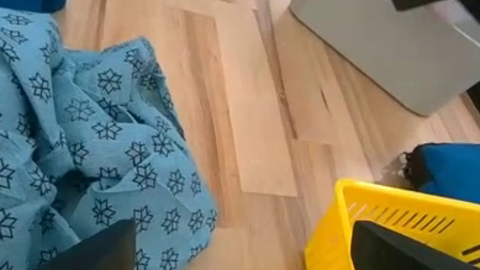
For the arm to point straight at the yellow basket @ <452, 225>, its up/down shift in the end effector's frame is 0.06 m down.
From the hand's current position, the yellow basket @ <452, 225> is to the right.
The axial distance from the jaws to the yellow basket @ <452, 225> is 0.11 m.
